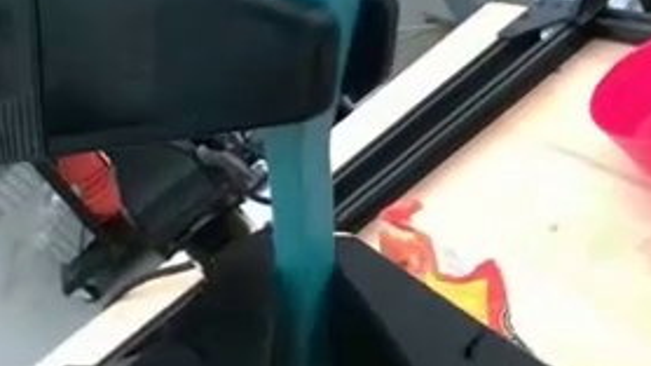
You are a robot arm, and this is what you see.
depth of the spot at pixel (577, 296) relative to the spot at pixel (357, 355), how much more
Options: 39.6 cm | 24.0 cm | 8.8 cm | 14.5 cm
39.6 cm
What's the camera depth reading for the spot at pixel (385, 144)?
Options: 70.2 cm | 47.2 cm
70.2 cm
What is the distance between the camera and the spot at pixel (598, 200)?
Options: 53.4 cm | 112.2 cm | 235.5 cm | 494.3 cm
53.4 cm
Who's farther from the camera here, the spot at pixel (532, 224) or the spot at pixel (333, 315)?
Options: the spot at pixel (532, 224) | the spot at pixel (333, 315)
the spot at pixel (532, 224)
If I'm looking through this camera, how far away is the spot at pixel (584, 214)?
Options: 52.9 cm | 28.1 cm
52.9 cm
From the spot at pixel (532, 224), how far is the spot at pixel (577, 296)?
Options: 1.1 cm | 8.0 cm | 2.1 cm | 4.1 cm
8.0 cm
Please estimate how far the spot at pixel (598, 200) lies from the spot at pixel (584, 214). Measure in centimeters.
1.5 cm.
